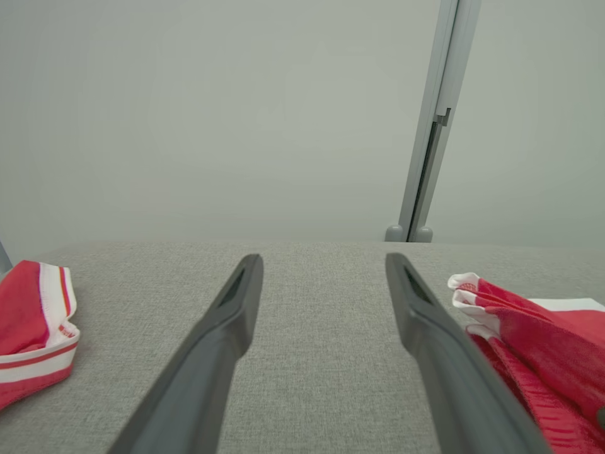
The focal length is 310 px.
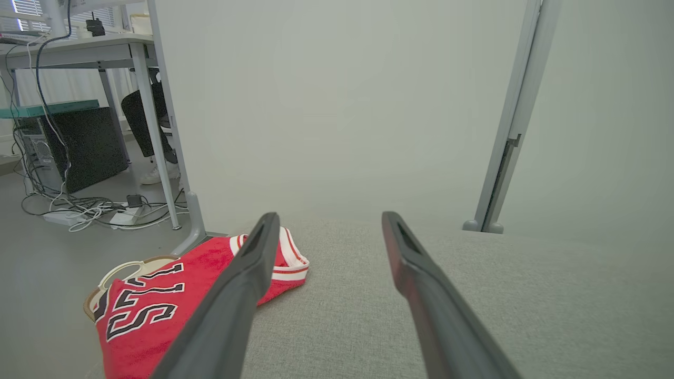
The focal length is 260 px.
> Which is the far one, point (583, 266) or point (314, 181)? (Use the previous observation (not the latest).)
point (314, 181)
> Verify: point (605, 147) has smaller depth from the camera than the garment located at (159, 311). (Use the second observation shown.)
no
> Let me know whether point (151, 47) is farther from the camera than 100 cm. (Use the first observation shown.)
no
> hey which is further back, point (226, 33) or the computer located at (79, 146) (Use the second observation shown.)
the computer located at (79, 146)
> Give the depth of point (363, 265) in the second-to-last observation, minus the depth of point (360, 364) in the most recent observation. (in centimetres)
10.7 cm
